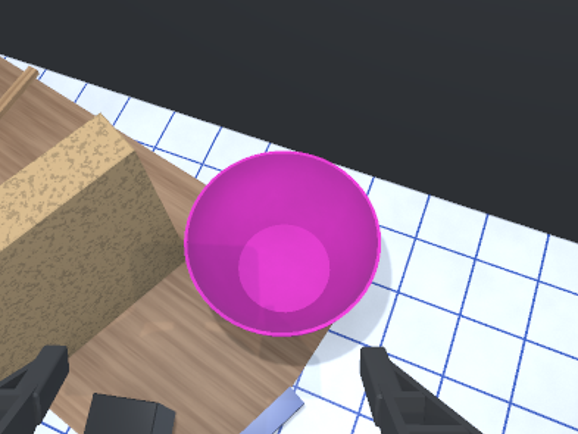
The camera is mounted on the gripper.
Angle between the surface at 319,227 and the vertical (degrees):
34 deg
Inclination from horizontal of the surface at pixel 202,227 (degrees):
72 deg
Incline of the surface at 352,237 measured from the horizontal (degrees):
63 deg
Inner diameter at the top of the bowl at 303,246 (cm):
12.6 cm
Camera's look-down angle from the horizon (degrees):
67 deg
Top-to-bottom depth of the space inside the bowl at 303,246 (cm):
6.4 cm
